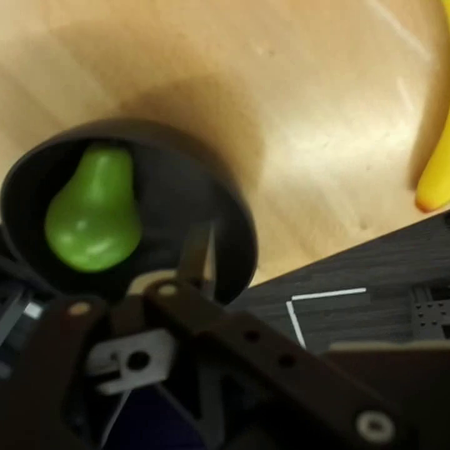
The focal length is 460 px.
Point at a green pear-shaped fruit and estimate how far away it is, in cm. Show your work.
Location: (93, 229)
Opposite edges: (82, 156), (98, 271)
Size in pixels = √((98 − 82)² + (271 − 156)²) = 116 px
Physical size ≈ 8.1 cm
Depth = focal length × physical size / size in pixels = 460 × 8.1 / 116 = 32.1 cm
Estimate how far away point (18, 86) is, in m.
0.307
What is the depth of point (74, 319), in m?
0.100
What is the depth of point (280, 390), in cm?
7.6
